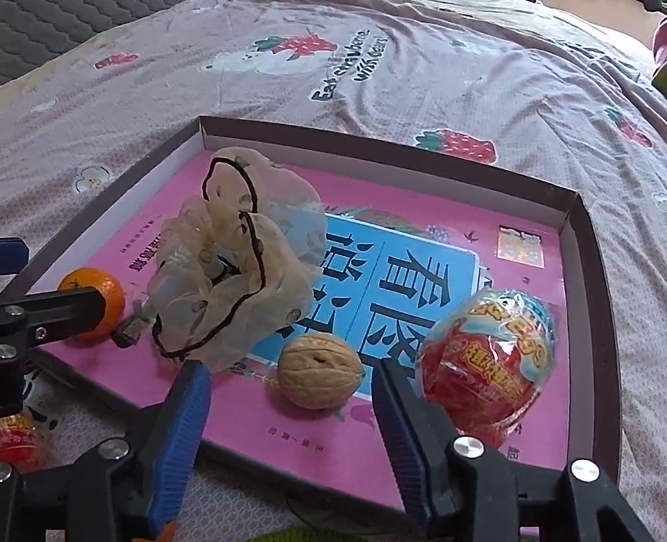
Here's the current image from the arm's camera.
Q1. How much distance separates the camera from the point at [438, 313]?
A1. The camera is 20.7 cm from the point at [438, 313].

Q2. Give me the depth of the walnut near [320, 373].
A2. Approximately 15.4 cm.

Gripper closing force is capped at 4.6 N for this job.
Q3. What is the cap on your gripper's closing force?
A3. My gripper's closing force is capped at 4.6 N.

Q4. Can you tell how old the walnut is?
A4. No, I can't tell the walnut's age from a photo.

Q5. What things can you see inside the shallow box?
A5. Walnut, beige mesh scrunchie, small orange fruit, red wrapped candy

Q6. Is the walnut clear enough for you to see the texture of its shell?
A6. Yes, the walnut is in clear enough focus to see the ridges on its shell.

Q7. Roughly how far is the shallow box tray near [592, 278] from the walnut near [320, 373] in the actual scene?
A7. Somewhere around 16.4 cm.

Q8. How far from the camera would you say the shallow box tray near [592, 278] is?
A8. That's 20.1 cm.

